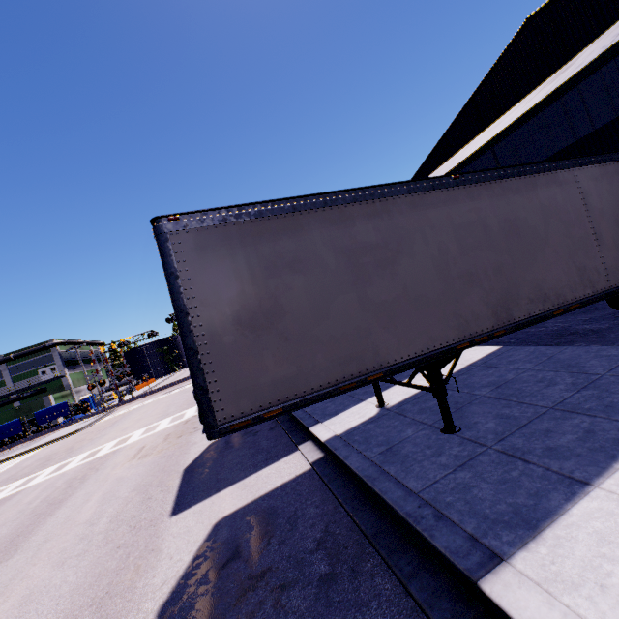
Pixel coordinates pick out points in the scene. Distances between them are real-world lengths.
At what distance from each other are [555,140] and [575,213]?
9.73 meters

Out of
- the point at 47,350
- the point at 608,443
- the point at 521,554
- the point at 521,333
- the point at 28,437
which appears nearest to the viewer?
the point at 521,554

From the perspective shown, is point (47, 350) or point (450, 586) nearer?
point (450, 586)

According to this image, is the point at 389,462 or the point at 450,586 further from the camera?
the point at 389,462

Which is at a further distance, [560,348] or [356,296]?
[560,348]

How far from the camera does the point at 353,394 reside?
28.5 feet

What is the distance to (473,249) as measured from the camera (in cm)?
521

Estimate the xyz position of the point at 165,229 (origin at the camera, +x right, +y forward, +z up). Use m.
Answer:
(-1.80, 3.89, 1.00)

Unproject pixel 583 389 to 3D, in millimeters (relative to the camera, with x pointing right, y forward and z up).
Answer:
(4187, 4727, -1219)

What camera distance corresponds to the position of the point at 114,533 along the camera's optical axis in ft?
20.7

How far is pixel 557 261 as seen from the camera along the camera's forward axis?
225 inches

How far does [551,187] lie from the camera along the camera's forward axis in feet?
19.4

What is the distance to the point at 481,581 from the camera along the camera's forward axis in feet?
8.21

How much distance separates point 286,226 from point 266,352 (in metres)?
1.77

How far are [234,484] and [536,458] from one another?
547 centimetres

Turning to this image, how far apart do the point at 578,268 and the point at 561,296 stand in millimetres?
766

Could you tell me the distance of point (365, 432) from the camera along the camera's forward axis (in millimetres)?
6008

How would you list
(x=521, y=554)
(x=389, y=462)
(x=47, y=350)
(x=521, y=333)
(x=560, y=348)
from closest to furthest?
(x=521, y=554) → (x=389, y=462) → (x=560, y=348) → (x=521, y=333) → (x=47, y=350)

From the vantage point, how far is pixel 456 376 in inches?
281

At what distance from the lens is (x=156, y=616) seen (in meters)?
3.77

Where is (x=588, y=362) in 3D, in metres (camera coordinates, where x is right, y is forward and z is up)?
(4.97, 5.51, -0.94)

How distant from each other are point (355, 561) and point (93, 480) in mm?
11316

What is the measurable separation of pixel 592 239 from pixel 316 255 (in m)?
5.70
